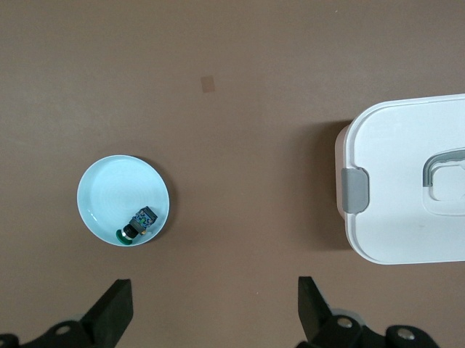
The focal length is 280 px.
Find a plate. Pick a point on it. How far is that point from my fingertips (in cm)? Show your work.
Where the fingertips would meet: pixel (217, 283), depth ≈ 16.4 cm
Plate: pixel (120, 184), depth ≈ 56.7 cm
Forward = object depth − fingertip depth = 56.7 − 16.4 = 40.3 cm
Right of the fingertips ≈ -22.1 cm
Down from the fingertips ≈ -4.7 cm
Straight-line distance = √(forward² + right² + down²) = √(40.3² + (-22.1)² + (-4.7)²) = 46.2 cm
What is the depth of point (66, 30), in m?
0.53
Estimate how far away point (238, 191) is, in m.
0.56
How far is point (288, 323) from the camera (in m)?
0.60
